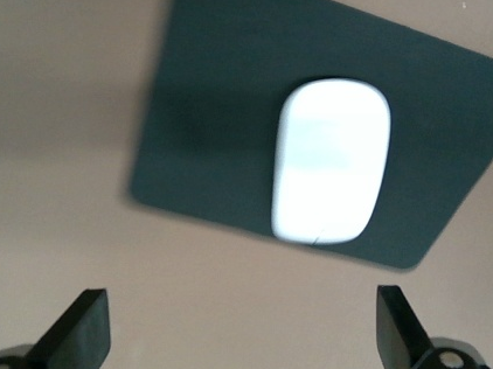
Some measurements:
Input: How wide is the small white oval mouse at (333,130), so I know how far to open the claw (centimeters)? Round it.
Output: 6
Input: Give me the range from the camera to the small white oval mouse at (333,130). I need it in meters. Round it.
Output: 0.26
